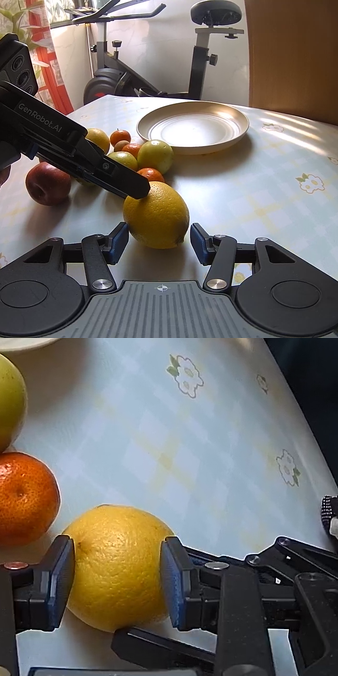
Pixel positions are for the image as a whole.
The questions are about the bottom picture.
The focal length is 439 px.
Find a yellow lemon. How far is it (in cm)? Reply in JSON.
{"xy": [114, 562], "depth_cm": 15.6}
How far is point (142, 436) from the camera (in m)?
0.280
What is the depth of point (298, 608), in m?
0.091
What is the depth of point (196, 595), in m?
0.106
